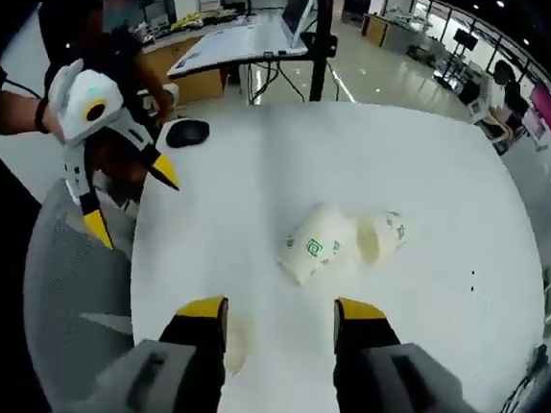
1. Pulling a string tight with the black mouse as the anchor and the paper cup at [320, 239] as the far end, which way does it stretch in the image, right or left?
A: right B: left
A: right
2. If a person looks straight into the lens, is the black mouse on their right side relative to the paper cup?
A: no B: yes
B: yes
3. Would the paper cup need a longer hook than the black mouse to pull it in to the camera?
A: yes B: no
B: no
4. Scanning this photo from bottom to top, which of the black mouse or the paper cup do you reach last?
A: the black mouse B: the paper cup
A: the black mouse
